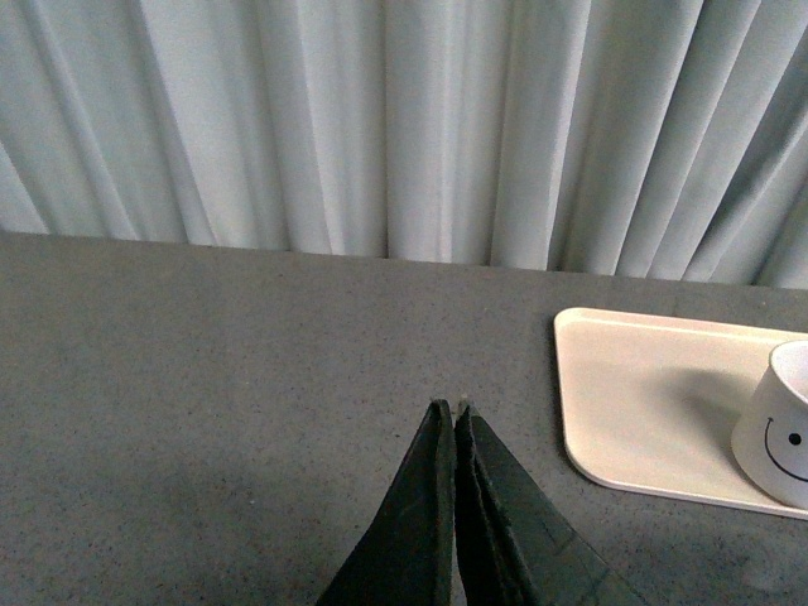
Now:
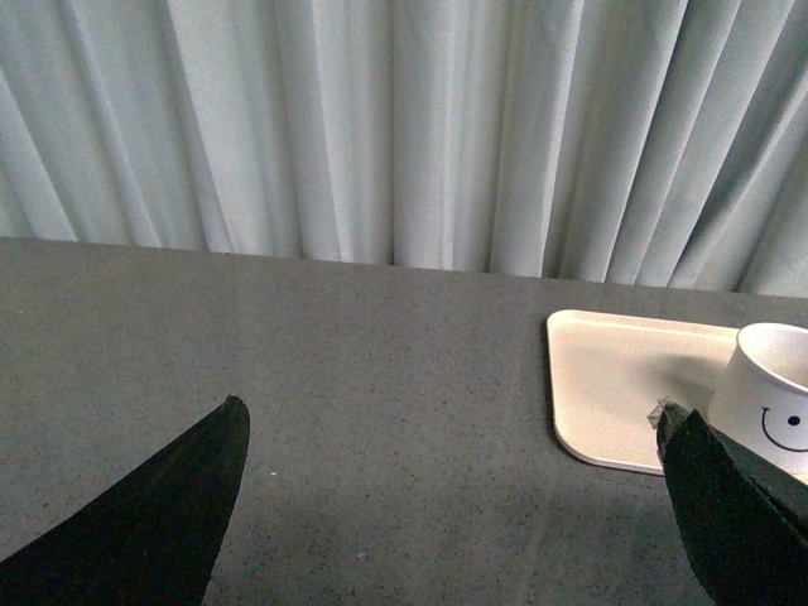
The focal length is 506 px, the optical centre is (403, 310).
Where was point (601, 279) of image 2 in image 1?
[611, 272]
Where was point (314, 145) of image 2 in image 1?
[300, 129]
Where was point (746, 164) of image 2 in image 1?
[772, 147]
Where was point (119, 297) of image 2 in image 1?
[91, 296]
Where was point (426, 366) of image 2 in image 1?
[422, 373]
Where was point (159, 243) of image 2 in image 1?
[136, 235]
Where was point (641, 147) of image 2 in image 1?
[658, 129]
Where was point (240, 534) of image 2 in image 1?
[212, 577]
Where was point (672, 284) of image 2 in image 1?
[687, 277]
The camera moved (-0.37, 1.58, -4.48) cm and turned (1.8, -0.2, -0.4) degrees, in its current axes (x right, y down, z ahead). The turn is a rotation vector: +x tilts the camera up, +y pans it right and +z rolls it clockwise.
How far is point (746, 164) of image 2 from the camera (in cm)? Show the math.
Match in image 1: (772, 147)
Lens distortion: small
With the camera's turn undone = (772, 147) rotated by (-1.8, 0.2, 0.4) degrees = (772, 167)
Shift in x = 772 − 746 = 26 px
Pixels from centre = 772 − 403 = 369 px
Depth = (focal length × move right − pixels from centre × move ahead) ÷ shift = (506 × (-0.37) − 369 × (-4.48)) ÷ 26 = (-187.22 − (-1653.12)) ÷ 26 = 1465.9 ÷ 26 = 56.4 cm
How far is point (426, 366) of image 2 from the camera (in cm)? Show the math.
Match in image 1: (422, 373)
Lens distortion: small
With the camera's turn undone = (422, 373) rotated by (-1.8, 0.2, 0.4) degrees = (423, 389)
Shift in y = 389 − 366 = 23 px
Pixels from centre = 389 − 310 = 79 px
Depth = (focal length × move down − pixels from centre × move ahead) ÷ shift = (506 × 1.58 − 79 × (-4.48)) ÷ 23 = (799.48 − (-353.92)) ÷ 23 = 1153.4 ÷ 23 = 50.1 cm
